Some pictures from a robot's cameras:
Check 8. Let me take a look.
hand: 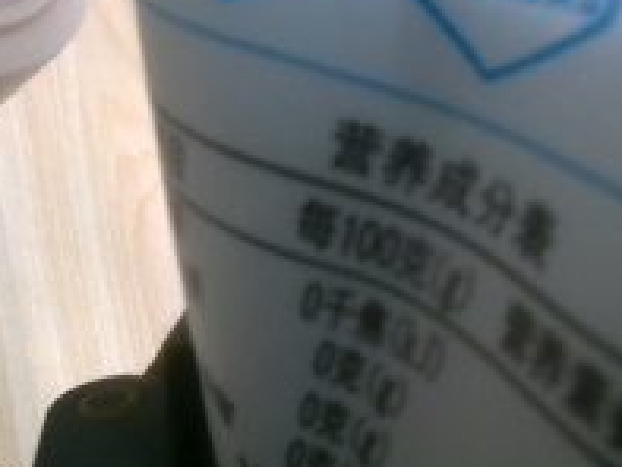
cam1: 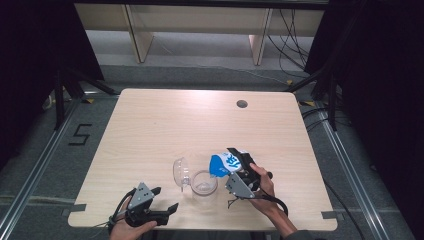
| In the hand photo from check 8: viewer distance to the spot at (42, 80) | 21.3 centimetres |
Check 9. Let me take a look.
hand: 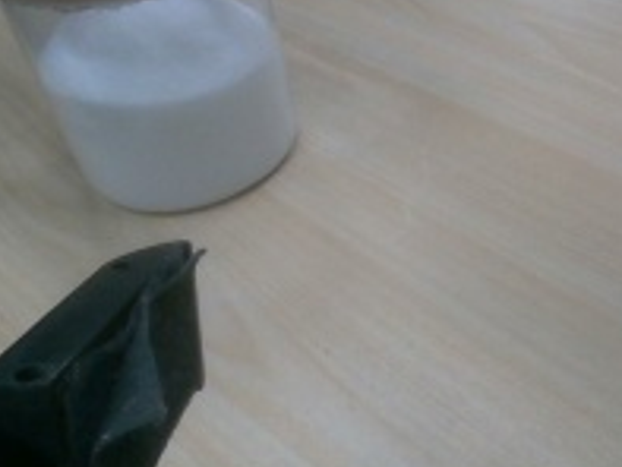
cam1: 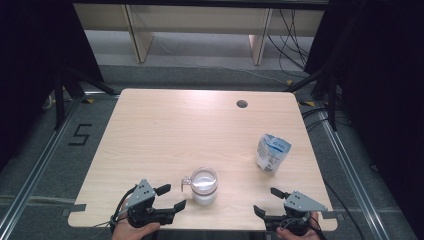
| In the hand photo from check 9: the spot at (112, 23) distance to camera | 19.4 centimetres |
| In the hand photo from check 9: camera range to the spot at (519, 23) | 29.3 centimetres |
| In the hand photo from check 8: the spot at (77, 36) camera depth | 23.5 centimetres |
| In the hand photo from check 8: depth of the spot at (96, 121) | 22.5 centimetres |
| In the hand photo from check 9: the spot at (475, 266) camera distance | 19.9 centimetres |
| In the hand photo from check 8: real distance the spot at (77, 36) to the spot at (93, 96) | 2.3 centimetres |
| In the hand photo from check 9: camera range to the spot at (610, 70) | 25.7 centimetres |
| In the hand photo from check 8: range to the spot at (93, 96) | 22.9 centimetres |
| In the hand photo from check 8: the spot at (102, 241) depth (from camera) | 20.6 centimetres |
